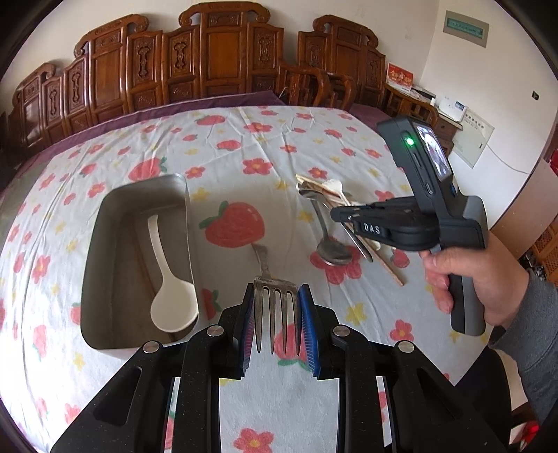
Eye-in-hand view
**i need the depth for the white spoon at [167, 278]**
Around 19.7 centimetres

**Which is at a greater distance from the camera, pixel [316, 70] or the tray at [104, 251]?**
Pixel [316, 70]

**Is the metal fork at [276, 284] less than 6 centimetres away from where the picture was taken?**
Nope

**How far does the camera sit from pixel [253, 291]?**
Around 11.9 centimetres

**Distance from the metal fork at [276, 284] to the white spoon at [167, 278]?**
Around 13.4 centimetres

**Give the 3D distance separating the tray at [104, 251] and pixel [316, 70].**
Around 87.9 centimetres

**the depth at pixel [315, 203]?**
Around 31.5 centimetres

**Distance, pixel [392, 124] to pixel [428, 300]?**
Around 23.1 centimetres

